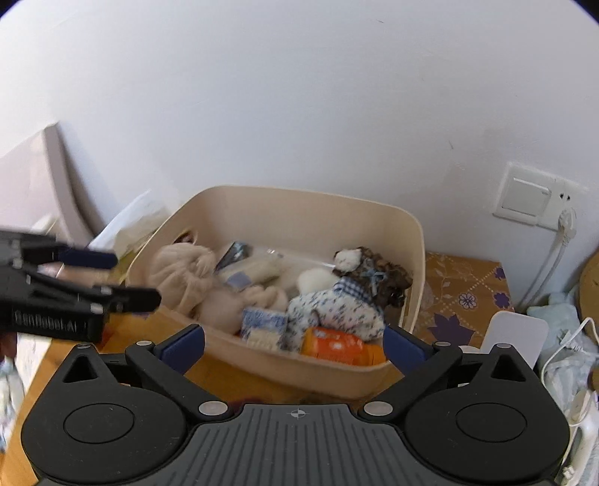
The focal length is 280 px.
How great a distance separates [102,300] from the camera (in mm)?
144

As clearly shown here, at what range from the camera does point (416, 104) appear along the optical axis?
0.878ft

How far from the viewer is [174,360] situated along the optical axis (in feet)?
0.307

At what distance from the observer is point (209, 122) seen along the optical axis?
0.330 metres

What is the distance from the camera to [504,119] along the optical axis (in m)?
0.244

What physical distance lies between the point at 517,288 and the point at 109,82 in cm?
76.0

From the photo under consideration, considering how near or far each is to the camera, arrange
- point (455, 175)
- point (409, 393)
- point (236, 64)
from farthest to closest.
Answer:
point (455, 175)
point (236, 64)
point (409, 393)

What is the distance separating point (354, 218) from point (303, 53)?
0.673ft

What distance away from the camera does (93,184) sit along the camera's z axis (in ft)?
1.531

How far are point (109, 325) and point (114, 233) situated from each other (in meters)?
0.147

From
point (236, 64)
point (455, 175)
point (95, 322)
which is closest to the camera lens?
point (95, 322)

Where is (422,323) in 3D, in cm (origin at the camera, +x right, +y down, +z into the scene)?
(16.1, 7.3, 32.7)

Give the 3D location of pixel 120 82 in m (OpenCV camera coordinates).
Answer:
(-0.261, -0.274, 0.294)

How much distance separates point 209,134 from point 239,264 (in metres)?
0.190

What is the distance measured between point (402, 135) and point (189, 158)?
30.1 cm

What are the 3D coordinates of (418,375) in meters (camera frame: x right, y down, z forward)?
(0.035, 0.031, 0.070)

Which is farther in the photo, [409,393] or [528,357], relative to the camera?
[528,357]

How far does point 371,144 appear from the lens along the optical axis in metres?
0.318

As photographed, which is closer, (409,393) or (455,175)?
(409,393)

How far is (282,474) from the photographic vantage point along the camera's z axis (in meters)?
0.040

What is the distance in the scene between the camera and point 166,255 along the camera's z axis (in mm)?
318

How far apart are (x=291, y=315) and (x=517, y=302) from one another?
432mm
